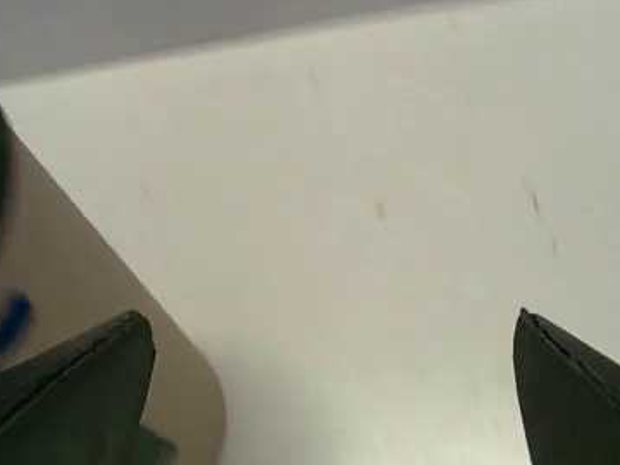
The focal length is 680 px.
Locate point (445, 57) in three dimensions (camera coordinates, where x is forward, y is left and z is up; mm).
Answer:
(566, -114, 147)

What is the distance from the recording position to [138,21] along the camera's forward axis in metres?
0.650

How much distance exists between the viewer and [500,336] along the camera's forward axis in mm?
418

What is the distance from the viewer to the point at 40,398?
101 mm

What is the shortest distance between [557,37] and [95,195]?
0.409m

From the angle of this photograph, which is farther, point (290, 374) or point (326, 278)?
point (326, 278)

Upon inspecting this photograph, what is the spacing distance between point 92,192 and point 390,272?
28.2 cm

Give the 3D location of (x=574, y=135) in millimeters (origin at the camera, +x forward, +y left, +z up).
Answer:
(486, -195, 72)

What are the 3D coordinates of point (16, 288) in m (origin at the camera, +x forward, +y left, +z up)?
(0.253, 0.107, -0.021)

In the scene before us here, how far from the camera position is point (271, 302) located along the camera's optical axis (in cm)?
48.2

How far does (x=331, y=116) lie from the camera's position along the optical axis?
1.855 ft

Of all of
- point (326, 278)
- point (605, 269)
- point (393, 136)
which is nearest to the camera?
point (605, 269)

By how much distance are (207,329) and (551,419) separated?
38.6 centimetres

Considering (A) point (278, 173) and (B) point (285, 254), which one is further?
(A) point (278, 173)

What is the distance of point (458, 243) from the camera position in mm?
464

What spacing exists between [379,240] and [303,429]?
144 millimetres

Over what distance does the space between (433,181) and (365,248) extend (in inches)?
2.87

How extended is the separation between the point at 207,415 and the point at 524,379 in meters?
0.307

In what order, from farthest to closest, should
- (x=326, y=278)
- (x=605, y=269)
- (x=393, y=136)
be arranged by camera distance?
(x=393, y=136), (x=326, y=278), (x=605, y=269)

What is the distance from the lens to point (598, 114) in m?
0.489

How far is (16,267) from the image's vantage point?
252 millimetres

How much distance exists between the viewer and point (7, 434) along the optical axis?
0.302 feet

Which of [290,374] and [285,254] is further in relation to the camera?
[285,254]
